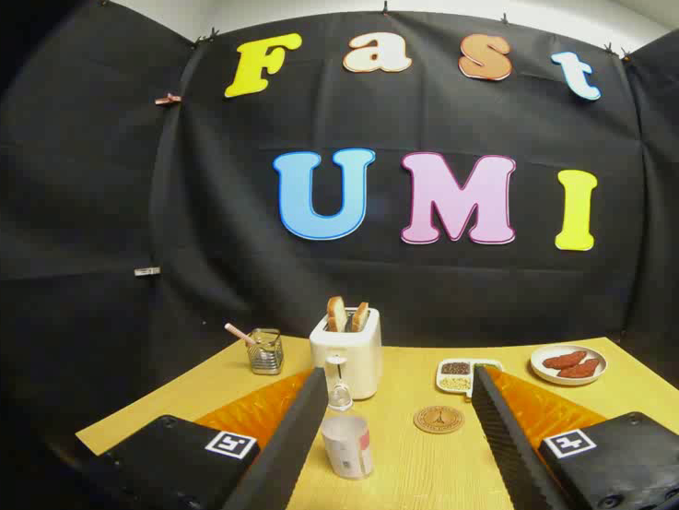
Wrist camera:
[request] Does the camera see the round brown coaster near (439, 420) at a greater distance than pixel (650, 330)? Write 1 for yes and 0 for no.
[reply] 0
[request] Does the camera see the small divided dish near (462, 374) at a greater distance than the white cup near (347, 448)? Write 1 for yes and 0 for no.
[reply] 1
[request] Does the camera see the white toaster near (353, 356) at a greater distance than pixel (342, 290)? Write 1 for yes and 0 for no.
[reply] 0
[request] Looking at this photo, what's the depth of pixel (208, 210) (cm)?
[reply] 95.7 cm.
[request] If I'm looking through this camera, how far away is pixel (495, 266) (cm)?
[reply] 81.3 cm.
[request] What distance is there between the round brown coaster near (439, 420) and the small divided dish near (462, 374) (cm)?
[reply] 17.7 cm.
